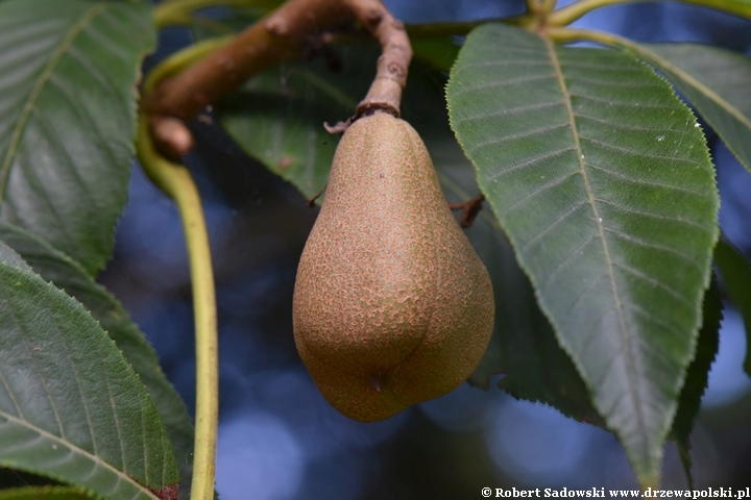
(1) Tell me how long the brown pear-shaped fruit is, end to end.
Solution: Approx. 6.4 centimeters
(2) How far should the jaws open to grab the brown pear-shaped fruit?
Solution: Approx. 4.1 centimeters
(3) Quick check: how far is the sunlit leaf near column 597, row 213 from the brown pear-shaped fruit near column 389, row 279?
Solution: Approx. 4.4 centimeters
